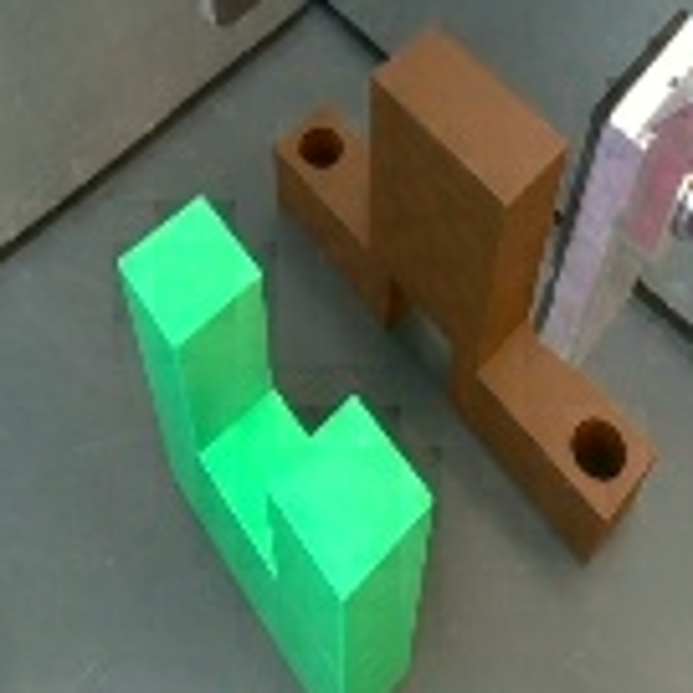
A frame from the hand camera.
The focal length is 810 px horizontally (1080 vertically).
Range to the brown block seen at column 464, row 238 in inches? -> 10.5in or so.
Nearer to camera: the point at column 413, row 105, or the point at column 444, row 521? -> The point at column 413, row 105 is the nearer one.
Depth-wise, the point at column 17, row 500 or the point at column 469, row 238: which comes first? -> The point at column 469, row 238, I think.
Can you tell how far the point at column 418, row 556 is from the camera in inches? -> I'd say 8.5in.
Can you tell how far the point at column 141, row 408 is from the camera in inches? -> About 12.9in.
